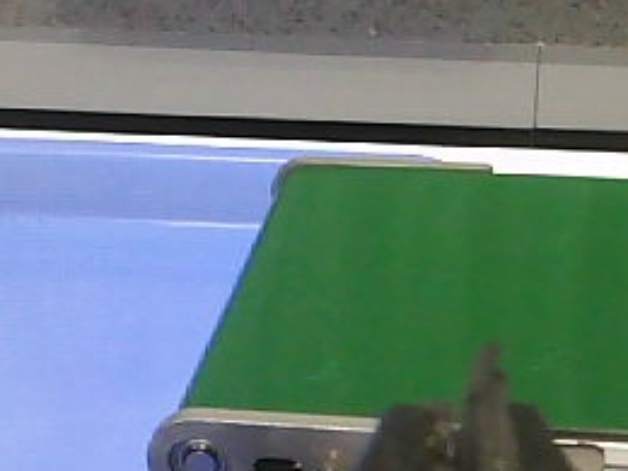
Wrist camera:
If you measured from the camera, would the surface at <380, 20> or the surface at <97, 464> be closer? Answer: the surface at <97, 464>
Along the viewing direction, how far away is the surface at <95, 428>? Measure in inches. Answer: 16.3 in
Of the surface at <80, 194> and the surface at <291, 254>, is the latter farther from the camera? True or false? Answer: false
What's the distance to the surface at <172, 213> from the camera position? Measure in inches. Answer: 21.4 in
How far back from the lens is the surface at <59, 286>? Measure in inches. Answer: 19.7 in
how far is the surface at <291, 254> from the surface at <95, 428> in real life
Measure in inches. Answer: 3.7 in
